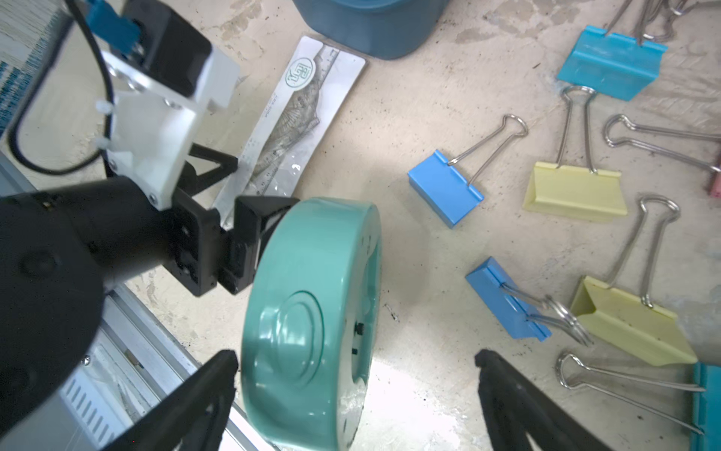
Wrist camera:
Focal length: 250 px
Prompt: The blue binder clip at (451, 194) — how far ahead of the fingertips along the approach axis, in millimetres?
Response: 117

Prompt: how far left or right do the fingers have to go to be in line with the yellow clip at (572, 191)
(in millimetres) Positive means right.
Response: +144

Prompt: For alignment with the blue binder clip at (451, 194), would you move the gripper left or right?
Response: right

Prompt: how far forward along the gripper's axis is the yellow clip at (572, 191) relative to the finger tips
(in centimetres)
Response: 10

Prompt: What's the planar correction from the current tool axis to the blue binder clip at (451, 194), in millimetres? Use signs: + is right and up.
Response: (+70, +21)

